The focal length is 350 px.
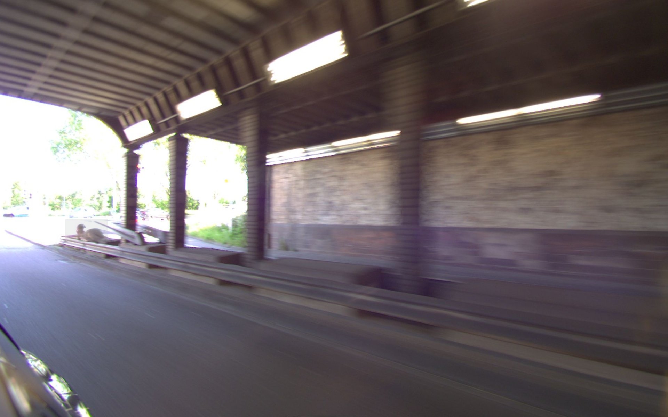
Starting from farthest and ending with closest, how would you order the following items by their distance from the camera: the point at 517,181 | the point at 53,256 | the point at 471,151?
the point at 53,256 > the point at 471,151 > the point at 517,181

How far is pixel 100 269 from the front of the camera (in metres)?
10.3

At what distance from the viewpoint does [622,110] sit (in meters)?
7.84

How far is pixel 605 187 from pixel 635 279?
2.09 meters

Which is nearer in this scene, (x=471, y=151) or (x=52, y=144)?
(x=471, y=151)

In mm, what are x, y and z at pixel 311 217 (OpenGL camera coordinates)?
(-718, -398, -14410)

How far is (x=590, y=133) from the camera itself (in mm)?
8315

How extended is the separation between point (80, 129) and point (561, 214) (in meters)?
81.7

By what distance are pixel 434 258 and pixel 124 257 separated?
9246 mm

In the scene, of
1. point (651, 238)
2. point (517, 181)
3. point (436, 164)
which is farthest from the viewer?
point (436, 164)

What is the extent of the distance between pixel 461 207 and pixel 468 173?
3.30ft

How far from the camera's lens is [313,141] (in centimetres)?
1313

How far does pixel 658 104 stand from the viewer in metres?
7.41

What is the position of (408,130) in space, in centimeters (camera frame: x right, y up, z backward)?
(104, 97, -452)

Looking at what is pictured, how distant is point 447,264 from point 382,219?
2.73 metres

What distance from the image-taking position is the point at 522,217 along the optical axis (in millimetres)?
9252

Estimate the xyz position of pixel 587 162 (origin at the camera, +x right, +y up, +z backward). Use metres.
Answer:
(6.24, 1.04, -8.39)

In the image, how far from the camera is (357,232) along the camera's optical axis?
12.7 meters

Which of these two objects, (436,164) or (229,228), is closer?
(436,164)

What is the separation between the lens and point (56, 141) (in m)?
63.6

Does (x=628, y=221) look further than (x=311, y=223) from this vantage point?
No

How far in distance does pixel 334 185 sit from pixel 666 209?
9372mm

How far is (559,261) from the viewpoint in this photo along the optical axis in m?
8.54
